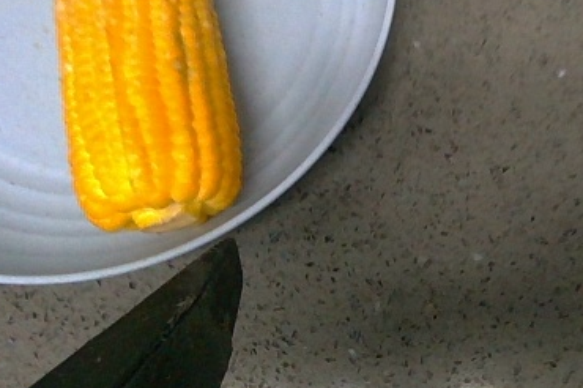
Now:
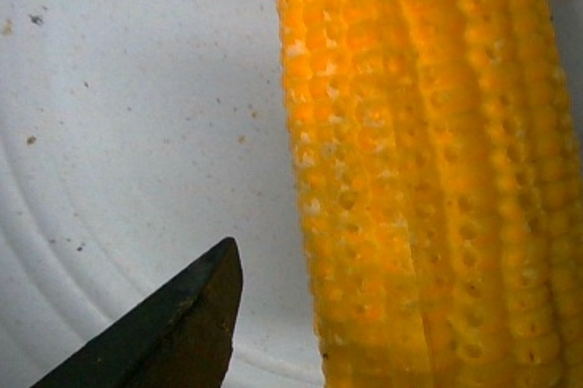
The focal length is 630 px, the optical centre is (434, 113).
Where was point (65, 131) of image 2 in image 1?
out of view
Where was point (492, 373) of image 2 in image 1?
[141, 57]
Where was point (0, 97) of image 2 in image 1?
out of view
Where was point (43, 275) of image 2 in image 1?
out of view
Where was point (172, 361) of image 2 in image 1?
on the gripper
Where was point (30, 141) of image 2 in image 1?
out of view
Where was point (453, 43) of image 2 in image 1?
out of view
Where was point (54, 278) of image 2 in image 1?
out of view
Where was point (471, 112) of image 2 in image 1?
out of view
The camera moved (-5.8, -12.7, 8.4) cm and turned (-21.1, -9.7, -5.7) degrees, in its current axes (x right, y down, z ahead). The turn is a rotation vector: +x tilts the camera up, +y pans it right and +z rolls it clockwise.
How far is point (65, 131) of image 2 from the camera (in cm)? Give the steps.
Same point in image 1: out of view, so can't triangulate
Estimated depth: about 14.3 cm
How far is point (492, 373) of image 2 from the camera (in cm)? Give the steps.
Same point in image 1: (141, 57)
Lens distortion: small
With the camera's turn undone = (141, 57) rotated by (21.1, 9.7, 5.7) degrees = (257, -211)
Parallax in y = -211 - 373 = -584 px
Pixels from centre = -211 - 113 = -324 px
Depth = (focal length * move down - pixels from centre * move ahead) / parallax = (630 * (-12.7) - (-324) * 8.4) / (-584) = (-8001 - (-2721.6)) / (-584) = -5279.4 / (-584) = 9.0 cm
